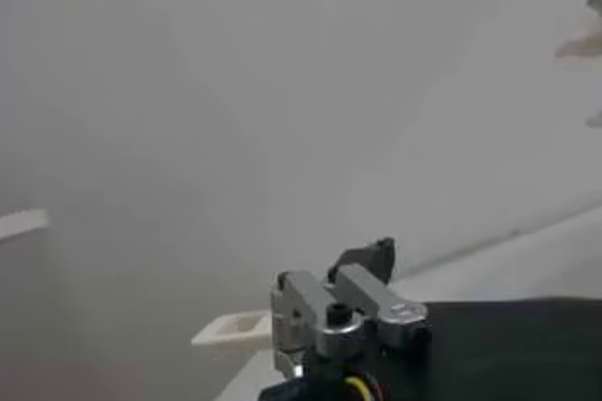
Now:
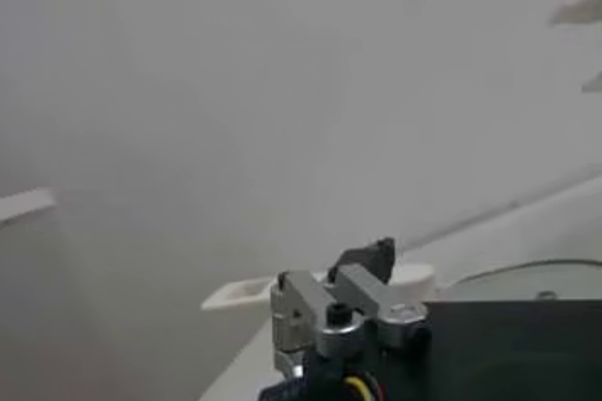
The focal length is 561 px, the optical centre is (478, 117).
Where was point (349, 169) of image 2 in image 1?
[349, 194]
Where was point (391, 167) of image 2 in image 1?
[392, 193]
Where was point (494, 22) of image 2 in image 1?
[498, 51]
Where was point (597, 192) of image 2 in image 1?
[599, 225]
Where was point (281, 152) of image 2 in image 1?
[281, 175]
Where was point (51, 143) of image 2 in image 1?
[50, 160]
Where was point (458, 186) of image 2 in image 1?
[458, 214]
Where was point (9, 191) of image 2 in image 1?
[4, 207]
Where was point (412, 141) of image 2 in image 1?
[413, 168]
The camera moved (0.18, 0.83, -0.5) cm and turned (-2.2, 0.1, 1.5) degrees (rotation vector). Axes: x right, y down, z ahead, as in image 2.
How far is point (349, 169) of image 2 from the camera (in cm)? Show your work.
Match in image 1: (349, 194)
Lens distortion: small
With the camera's turn undone = (349, 194) rotated by (2.2, -0.1, -1.5) degrees = (350, 176)
Disparity in y = 176 - 169 = 7 px, too small to triangulate
Depth by eye ≈ 72.4 cm
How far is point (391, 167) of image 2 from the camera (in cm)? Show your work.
Match in image 1: (392, 193)
Lens distortion: small
With the camera's turn undone = (392, 193) rotated by (2.2, -0.1, -1.5) degrees = (393, 173)
Disparity in y = 173 - 167 = 6 px, too small to triangulate
Depth by eye ≈ 72.7 cm
